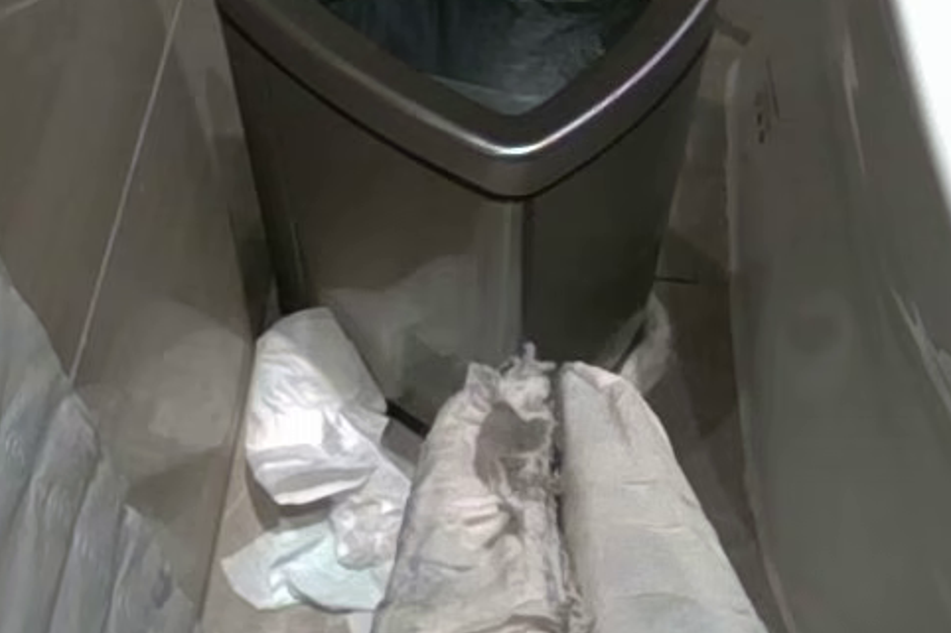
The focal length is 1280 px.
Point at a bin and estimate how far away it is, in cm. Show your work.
Position in the image: (464, 8)
Endpoints: (249, 147), (702, 50)
Apparent span = √((702 − 249)² + (147 − 50)²) = 463 px
Physical span ≈ 24.8 cm
Depth = focal length × physical span ÷ apparent span = 1280 × 24.8 ÷ 463 = 68.6 cm
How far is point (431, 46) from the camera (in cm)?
74.7
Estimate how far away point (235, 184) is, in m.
0.798
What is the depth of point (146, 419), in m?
0.671
